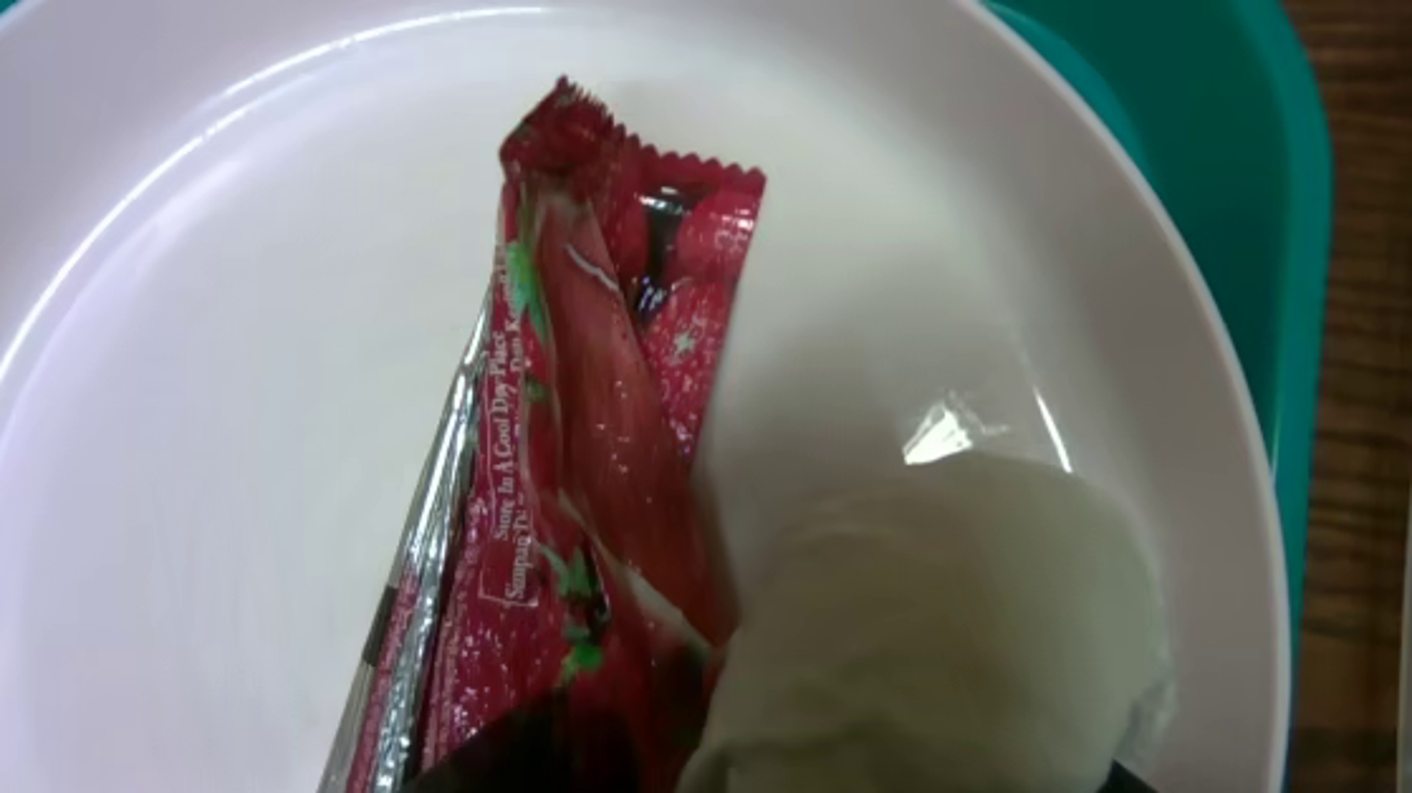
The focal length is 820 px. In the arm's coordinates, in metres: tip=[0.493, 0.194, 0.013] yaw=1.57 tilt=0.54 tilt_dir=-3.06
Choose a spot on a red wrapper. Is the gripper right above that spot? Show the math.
Red wrapper: pixel (584, 607)
Where the gripper would land: (773, 752)
Offset right in the picture ≈ -0.020 m
Offset up in the picture ≈ 0.017 m
Picture right, in the arm's axes = (cos(yaw), sin(yaw)) = (cos(1.57), sin(1.57)) = (0.001, 1.000)
Picture up, in the arm's axes = (-sin(yaw), cos(yaw)) = (-1.000, 0.001)
Move = offset right · picture right + offset up · picture up = -0.020 · (0.001, 1.000) + 0.017 · (-1.000, 0.001) = (-0.017, -0.020) m
Goal = tip + move = (0.493, 0.194) + (-0.017, -0.020) = (0.476, 0.174) m
Distance to move = √((-0.017)² + (-0.020)²) = 0.026 m
Lined up (within 0.02 m)? 0.026 ≥ 0.02, so no
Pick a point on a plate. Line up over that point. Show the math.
Plate: pixel (236, 172)
Where the gripper would land: (773, 752)
Offset right in the picture ≈ -0.075 m
Offset up in the picture ≈ 0.074 m
Picture right, in the arm's axes = (cos(yaw), sin(yaw)) = (cos(1.57), sin(1.57)) = (0.001, 1.000)
Picture up, in the arm's axes = (-sin(yaw), cos(yaw)) = (-1.000, 0.001)
Move = offset right · picture right + offset up · picture up = -0.075 · (0.001, 1.000) + 0.074 · (-1.000, 0.001) = (-0.074, -0.075) m
Goal = tip + move = (0.493, 0.194) + (-0.074, -0.075) = (0.419, 0.119) m
Distance to move = √((-0.074)² + (-0.075)²) = 0.105 m
Lined up already (within 0.02 m)? 0.105 ≥ 0.02, so no
